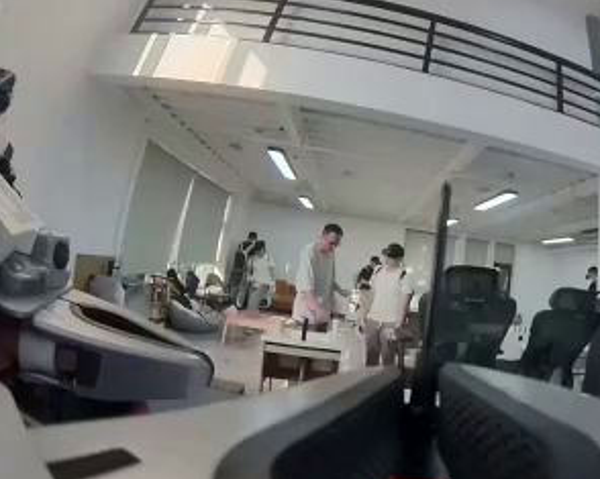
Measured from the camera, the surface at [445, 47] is 2.31 m away.
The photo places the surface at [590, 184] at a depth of 2.49 m.
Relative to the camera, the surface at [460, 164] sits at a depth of 3.00 m.
